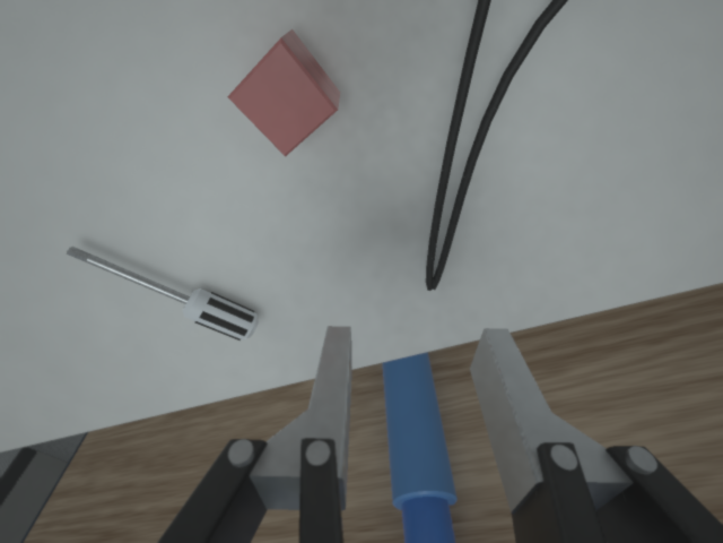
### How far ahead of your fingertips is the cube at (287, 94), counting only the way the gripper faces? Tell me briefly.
6.9 cm forward.

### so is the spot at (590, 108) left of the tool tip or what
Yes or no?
No.

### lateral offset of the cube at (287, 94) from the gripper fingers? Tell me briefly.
Around 4.3 cm to the left.

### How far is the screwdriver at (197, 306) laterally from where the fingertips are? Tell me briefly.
Around 11.8 cm to the left.

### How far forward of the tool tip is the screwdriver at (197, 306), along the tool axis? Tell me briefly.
8.2 cm.

